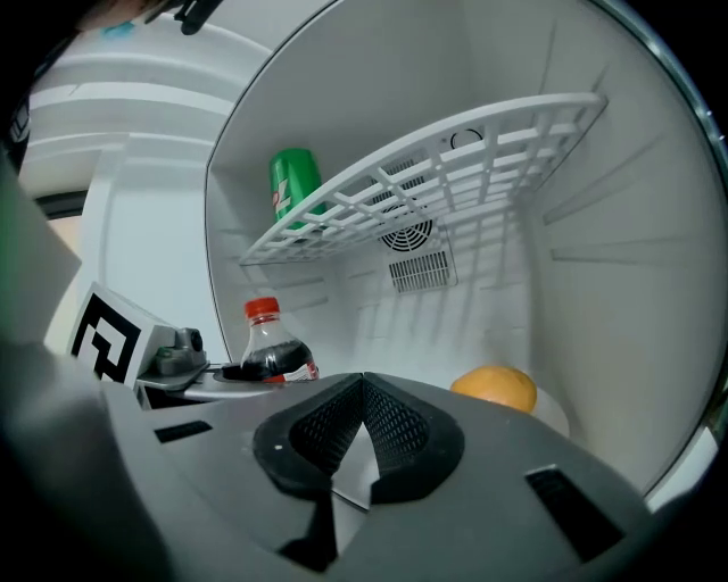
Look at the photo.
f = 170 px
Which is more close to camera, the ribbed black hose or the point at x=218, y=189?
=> I don't see a ribbed black hose.
